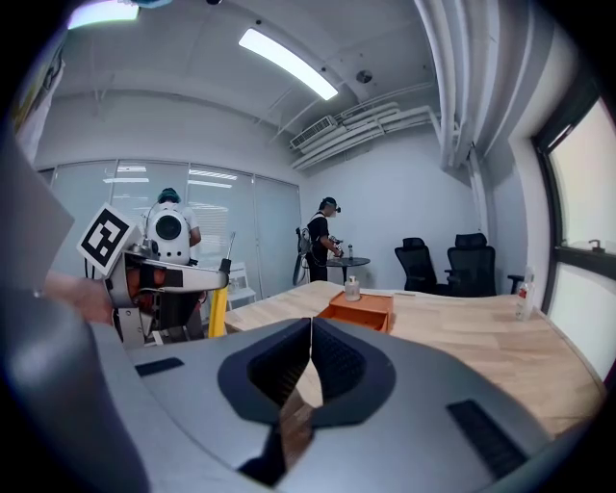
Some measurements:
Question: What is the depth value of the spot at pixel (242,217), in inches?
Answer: 87 in

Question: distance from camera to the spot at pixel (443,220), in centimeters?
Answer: 159 cm

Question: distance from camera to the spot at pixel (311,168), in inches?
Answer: 123 in

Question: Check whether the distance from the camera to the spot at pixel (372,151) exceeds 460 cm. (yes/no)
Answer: no

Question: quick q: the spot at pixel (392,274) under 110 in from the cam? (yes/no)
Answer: yes

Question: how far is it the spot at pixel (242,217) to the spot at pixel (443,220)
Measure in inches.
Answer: 119 in

